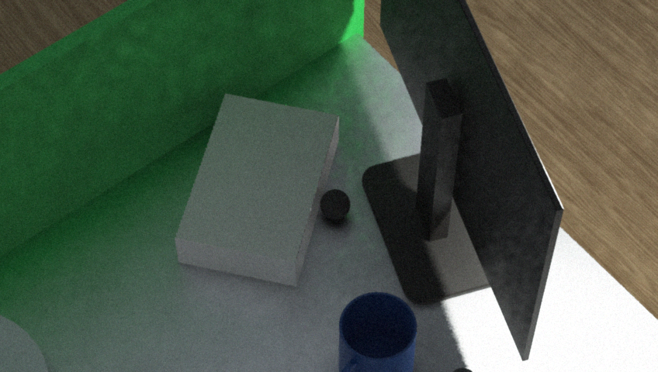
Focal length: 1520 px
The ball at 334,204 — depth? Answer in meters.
about 1.97 m
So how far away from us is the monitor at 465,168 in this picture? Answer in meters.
about 1.80 m
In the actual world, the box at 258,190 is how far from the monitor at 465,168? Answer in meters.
about 0.30 m
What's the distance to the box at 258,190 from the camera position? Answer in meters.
about 1.96 m
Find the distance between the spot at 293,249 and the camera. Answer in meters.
about 1.91 m
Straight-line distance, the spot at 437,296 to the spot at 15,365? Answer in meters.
about 0.53 m
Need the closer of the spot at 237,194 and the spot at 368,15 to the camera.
the spot at 237,194
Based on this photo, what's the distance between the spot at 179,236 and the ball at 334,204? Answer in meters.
about 0.21 m
